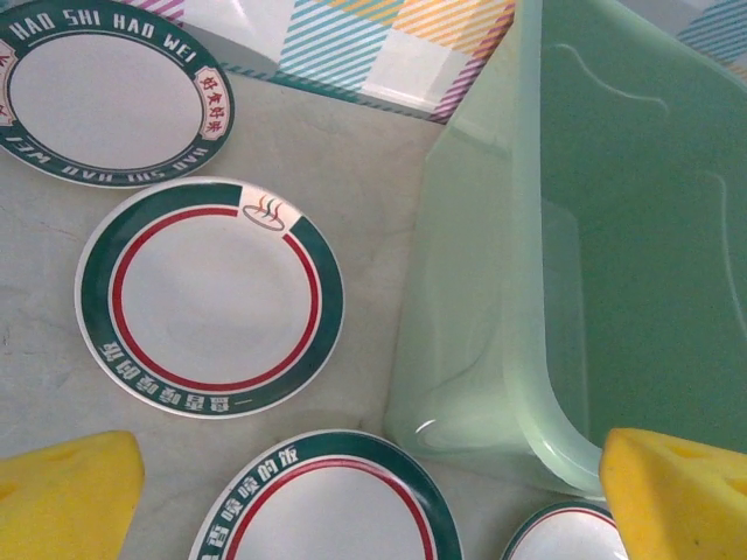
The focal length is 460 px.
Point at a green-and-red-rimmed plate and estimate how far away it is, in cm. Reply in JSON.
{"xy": [210, 298], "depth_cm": 33.2}
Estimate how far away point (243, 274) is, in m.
0.349
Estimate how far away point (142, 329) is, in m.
0.305
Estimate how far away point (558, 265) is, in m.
0.492
